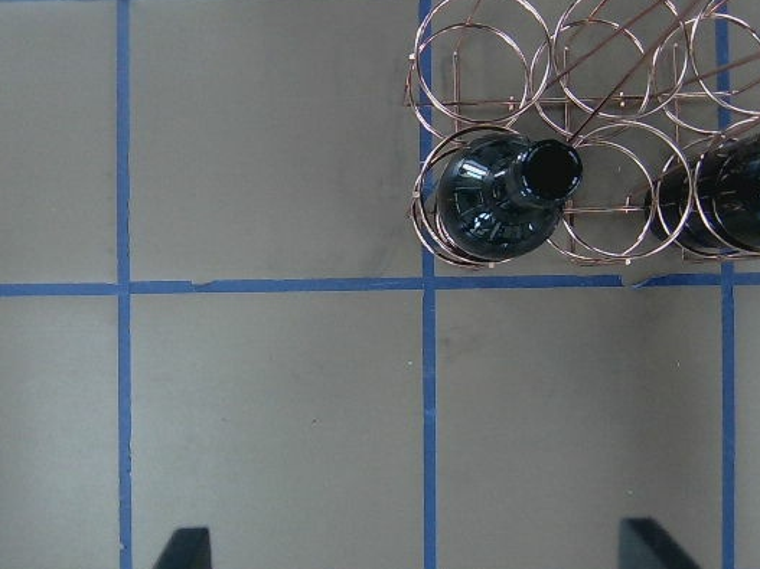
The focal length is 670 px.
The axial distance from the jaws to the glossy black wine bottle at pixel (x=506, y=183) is 15.1 cm.
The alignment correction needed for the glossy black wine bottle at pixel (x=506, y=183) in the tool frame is 5.4 cm right and 9.4 cm up.
